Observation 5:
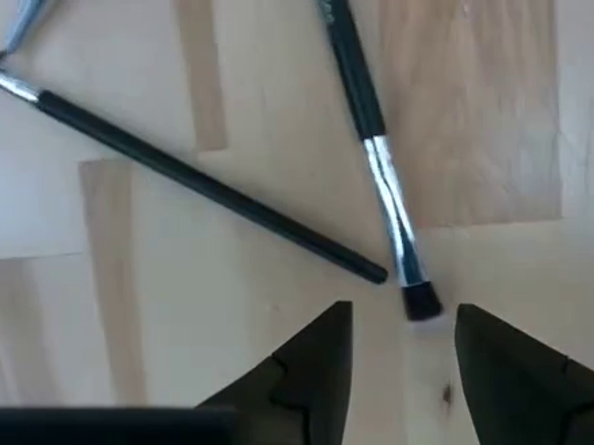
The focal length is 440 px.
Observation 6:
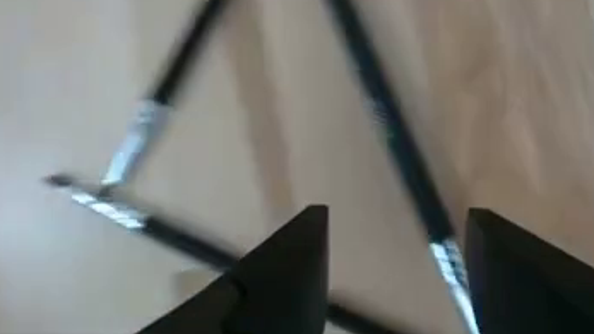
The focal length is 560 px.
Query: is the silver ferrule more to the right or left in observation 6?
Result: left
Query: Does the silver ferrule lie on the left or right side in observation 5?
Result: right
